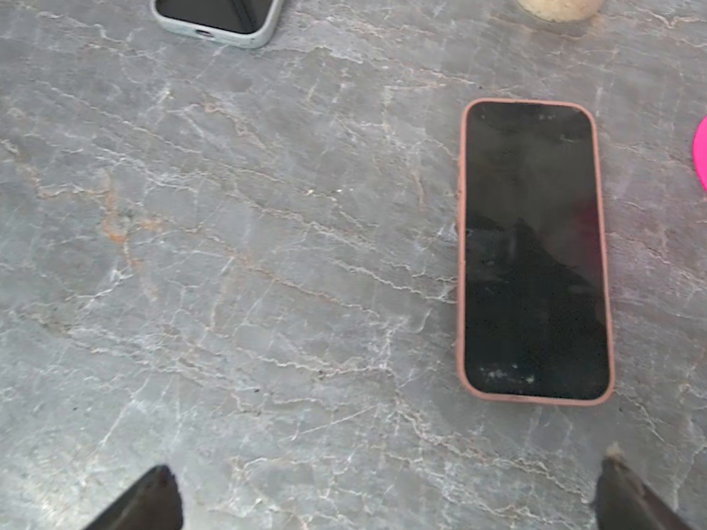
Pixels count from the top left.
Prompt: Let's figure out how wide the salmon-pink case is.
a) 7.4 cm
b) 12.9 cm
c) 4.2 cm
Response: a

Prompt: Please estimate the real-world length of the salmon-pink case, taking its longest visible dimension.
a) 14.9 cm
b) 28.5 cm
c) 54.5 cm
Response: a

